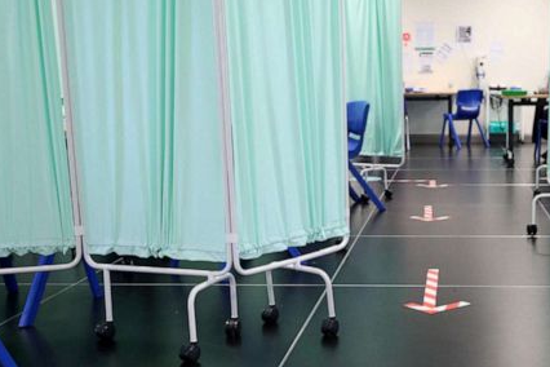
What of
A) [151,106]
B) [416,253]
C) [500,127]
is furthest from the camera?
[500,127]

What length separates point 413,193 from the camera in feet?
21.1

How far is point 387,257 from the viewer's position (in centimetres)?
417

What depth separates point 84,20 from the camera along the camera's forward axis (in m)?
2.97

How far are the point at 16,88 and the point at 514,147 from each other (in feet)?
25.7

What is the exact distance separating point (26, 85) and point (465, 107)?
7.81 m

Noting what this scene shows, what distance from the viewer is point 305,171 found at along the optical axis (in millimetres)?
3105

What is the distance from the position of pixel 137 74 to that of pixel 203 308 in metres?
1.10

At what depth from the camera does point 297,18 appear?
3.01 m

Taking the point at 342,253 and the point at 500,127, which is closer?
the point at 342,253

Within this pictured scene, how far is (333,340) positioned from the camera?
114 inches

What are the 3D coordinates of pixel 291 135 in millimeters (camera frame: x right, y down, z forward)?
(72, -193, 3025)

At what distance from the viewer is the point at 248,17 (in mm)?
2837

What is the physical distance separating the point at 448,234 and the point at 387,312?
1.65 m

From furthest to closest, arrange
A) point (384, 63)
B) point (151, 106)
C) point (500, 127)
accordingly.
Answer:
point (500, 127) > point (384, 63) > point (151, 106)

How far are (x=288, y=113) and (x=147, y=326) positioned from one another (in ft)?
3.54

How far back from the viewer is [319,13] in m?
3.06

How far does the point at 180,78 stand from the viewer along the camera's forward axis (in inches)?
114

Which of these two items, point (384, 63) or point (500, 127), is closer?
point (384, 63)

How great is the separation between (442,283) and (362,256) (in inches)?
28.9

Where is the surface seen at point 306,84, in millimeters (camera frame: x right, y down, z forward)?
(137, -402, 3066)

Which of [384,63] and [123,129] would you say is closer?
[123,129]

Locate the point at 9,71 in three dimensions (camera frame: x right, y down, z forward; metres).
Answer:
(-1.02, -0.43, 3.13)
